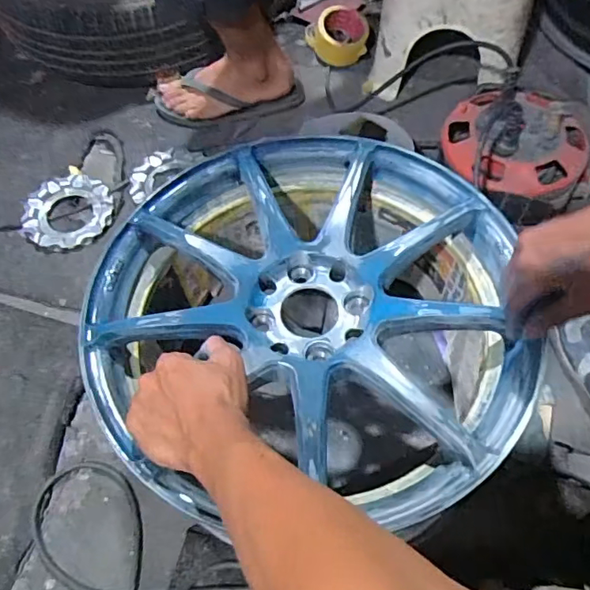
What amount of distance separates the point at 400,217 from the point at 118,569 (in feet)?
1.677

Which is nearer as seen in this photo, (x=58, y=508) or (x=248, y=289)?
(x=248, y=289)

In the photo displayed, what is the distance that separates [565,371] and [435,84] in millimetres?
542

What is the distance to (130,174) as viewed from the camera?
849 mm

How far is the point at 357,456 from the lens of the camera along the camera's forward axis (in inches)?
24.35

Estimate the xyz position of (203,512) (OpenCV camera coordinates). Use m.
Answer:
(-0.071, 0.169, 0.411)

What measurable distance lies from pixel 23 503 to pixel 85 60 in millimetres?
692

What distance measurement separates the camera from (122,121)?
3.000 ft

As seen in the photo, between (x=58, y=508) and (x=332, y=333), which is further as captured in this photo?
(x=58, y=508)

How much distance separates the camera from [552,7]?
91.3cm

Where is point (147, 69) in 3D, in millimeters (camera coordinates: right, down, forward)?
(-256, -391, 917)

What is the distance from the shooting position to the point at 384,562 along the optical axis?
214mm

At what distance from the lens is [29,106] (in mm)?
938

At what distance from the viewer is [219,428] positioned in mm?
369

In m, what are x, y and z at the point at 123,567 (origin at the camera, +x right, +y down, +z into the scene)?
(-0.189, 0.300, 0.582)

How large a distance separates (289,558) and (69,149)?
854mm

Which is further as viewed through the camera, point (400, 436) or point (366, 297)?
point (400, 436)

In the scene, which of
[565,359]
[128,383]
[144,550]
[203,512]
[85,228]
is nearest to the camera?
[203,512]

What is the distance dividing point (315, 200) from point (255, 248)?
10.9 cm

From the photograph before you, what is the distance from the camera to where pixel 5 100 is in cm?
93.2

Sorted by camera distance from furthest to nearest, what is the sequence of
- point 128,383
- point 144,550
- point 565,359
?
point 565,359, point 144,550, point 128,383

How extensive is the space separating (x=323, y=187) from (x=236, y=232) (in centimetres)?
13.0

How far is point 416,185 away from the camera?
1.960ft
